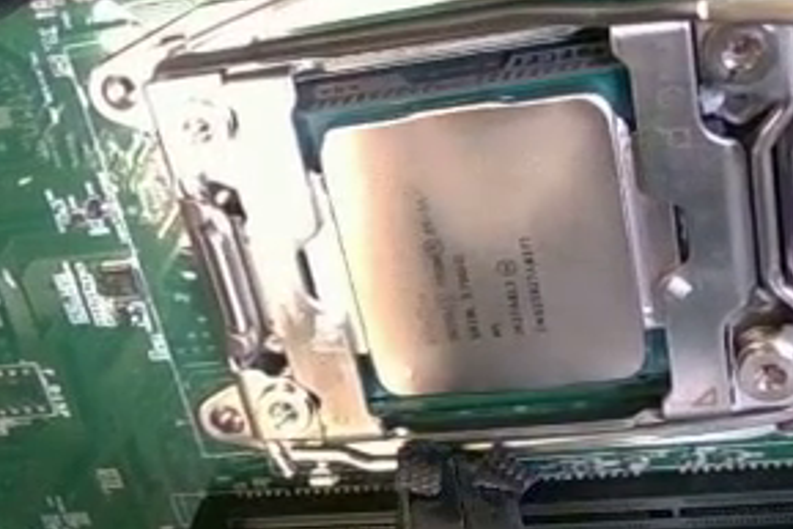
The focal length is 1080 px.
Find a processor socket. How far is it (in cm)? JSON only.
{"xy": [498, 280], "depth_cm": 14.4}
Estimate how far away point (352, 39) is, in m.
0.138
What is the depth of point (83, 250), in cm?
16.5
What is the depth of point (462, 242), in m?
0.143
